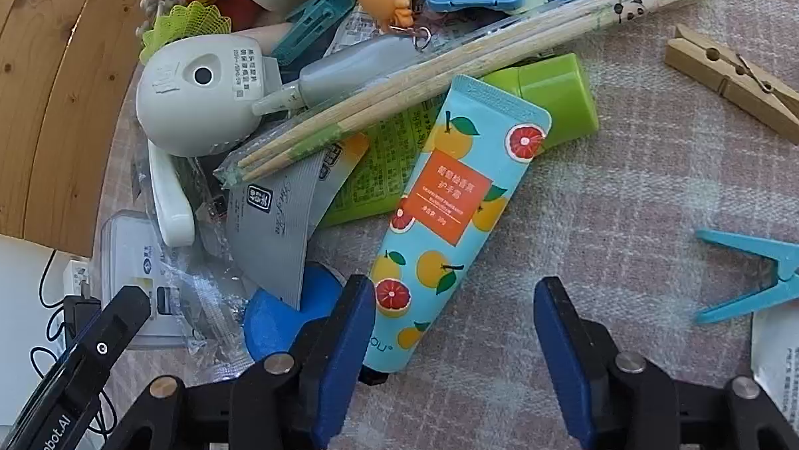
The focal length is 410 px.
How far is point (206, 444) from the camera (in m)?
0.061
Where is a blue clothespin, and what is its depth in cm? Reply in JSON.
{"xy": [784, 253], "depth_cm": 8.9}
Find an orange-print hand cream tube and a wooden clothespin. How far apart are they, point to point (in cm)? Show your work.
Orange-print hand cream tube: at (453, 214), depth: about 12.4 cm
Wooden clothespin: at (738, 81), depth: about 10.8 cm
Offset in the image plane: about 10.3 cm
Depth offset = 12.4 - 10.8 = 1.6 cm
Total distance = sqrt(offset in the image plane^2 + depth offset^2) = sqrt(10.3^2 + 1.6^2) = 10.4 cm
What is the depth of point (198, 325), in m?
0.167
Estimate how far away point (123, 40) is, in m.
0.314
